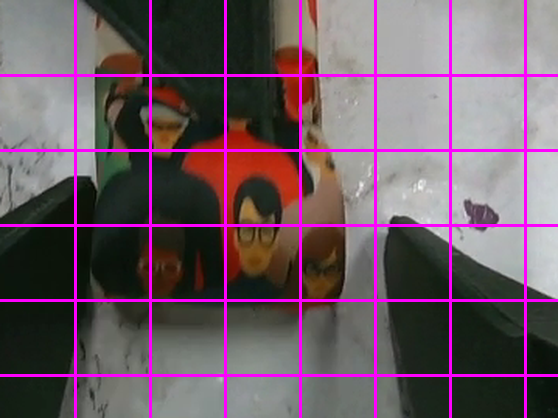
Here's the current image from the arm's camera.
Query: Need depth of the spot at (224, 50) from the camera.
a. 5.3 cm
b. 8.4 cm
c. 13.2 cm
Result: c
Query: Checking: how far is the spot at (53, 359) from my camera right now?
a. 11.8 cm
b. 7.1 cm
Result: a
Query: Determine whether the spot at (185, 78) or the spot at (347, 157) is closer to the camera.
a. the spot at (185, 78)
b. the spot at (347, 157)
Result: a
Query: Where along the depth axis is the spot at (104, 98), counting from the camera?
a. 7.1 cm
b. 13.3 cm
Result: b
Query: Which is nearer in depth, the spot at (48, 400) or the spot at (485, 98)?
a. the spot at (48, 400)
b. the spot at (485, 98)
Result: a
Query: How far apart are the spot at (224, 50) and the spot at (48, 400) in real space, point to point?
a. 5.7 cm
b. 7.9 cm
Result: b
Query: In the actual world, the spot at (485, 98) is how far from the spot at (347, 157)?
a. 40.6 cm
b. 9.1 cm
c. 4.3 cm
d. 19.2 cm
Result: c
